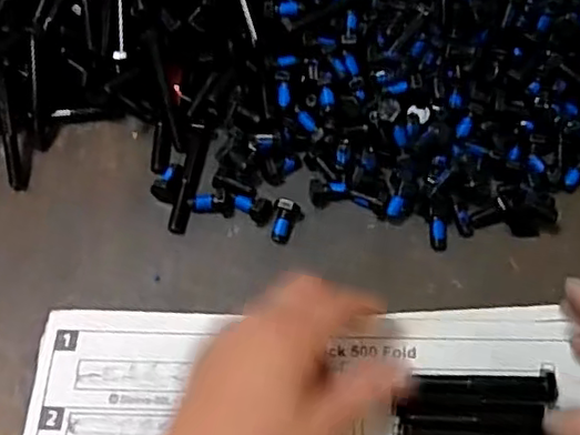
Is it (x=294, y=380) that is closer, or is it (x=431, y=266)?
(x=294, y=380)

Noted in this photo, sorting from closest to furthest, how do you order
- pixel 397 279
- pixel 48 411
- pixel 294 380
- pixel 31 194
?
pixel 294 380, pixel 48 411, pixel 397 279, pixel 31 194

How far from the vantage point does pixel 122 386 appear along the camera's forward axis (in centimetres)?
38.2

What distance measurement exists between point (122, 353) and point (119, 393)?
0.02 metres

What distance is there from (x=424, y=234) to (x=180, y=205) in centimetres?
16.1

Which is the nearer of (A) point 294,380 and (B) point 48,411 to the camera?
(A) point 294,380

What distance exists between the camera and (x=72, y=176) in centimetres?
46.7

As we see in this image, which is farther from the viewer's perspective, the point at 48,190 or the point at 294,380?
the point at 48,190

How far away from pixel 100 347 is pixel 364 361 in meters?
0.15

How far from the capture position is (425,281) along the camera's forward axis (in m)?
0.42

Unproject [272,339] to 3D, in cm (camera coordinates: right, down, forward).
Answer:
(-0.8, 5.6, 31.2)

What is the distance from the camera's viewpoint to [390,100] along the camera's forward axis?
43.5cm

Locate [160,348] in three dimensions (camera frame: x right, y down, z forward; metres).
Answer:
(-0.074, 0.075, 0.390)

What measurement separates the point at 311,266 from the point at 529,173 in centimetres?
15.5

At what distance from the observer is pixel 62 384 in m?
0.38

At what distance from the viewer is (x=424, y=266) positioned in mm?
422

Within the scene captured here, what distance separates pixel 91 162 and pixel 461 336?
0.902 feet

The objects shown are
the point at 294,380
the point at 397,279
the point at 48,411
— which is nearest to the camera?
the point at 294,380

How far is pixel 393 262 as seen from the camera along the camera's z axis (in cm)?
42.2

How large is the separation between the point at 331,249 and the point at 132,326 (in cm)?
13.0

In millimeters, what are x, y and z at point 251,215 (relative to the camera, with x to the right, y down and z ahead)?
(-25, -1, 437)

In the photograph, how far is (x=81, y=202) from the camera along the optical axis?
0.46 m

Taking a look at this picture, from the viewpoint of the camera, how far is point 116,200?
456 mm
